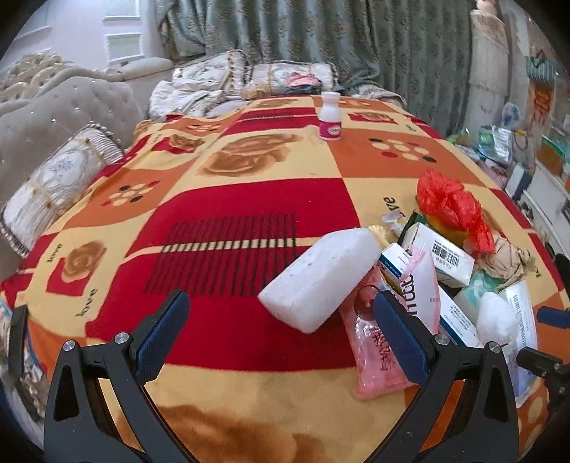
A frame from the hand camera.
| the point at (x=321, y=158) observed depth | 354 millimeters. |
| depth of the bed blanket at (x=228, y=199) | 283 millimeters. |
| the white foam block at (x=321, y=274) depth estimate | 131 millimeters. |
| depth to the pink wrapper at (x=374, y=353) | 122 millimeters. |
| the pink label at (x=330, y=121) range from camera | 396 millimeters. |
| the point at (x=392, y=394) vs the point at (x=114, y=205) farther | The point at (x=114, y=205). |
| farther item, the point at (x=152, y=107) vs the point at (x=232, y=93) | The point at (x=232, y=93). |
